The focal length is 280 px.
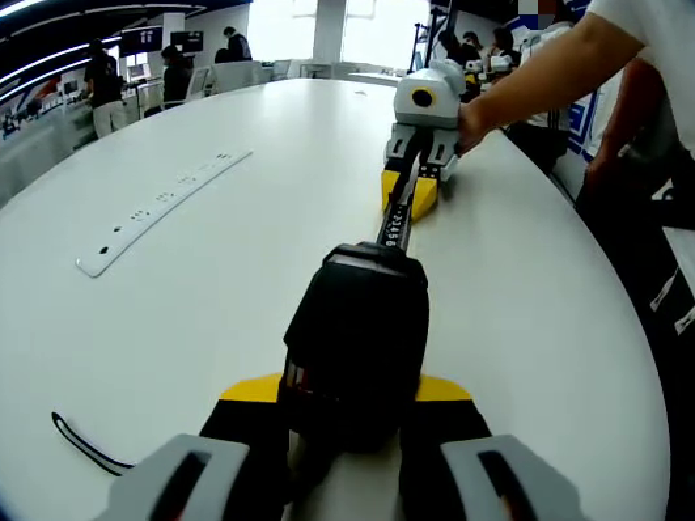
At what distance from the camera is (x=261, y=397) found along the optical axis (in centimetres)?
8.8

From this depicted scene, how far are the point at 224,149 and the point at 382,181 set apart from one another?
0.275 meters

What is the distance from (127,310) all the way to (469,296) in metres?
0.258

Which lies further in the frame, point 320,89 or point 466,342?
point 320,89

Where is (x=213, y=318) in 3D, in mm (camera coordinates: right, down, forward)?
(-87, 38, 162)

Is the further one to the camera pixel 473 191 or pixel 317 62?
pixel 317 62

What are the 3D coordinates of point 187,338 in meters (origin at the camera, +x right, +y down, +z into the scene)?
(-0.100, 0.049, 0.147)

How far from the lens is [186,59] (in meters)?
2.032

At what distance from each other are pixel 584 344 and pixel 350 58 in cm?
571.7

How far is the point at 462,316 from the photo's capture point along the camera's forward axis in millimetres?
183

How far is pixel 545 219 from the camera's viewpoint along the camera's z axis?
320 millimetres

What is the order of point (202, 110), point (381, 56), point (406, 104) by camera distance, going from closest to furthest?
point (406, 104)
point (202, 110)
point (381, 56)

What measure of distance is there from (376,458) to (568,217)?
44.9 centimetres

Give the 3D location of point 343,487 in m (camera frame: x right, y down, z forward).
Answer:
(-0.003, 0.107, 0.098)

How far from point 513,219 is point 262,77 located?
5.509ft

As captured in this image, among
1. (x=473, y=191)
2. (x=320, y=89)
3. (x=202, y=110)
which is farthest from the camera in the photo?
(x=320, y=89)

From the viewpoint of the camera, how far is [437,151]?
280 mm

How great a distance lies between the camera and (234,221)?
241 millimetres

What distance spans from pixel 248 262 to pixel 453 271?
165mm

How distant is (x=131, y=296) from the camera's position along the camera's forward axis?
16.2 cm

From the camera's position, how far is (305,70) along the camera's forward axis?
4.490 meters

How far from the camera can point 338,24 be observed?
3.877 meters

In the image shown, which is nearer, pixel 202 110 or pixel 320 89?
pixel 202 110
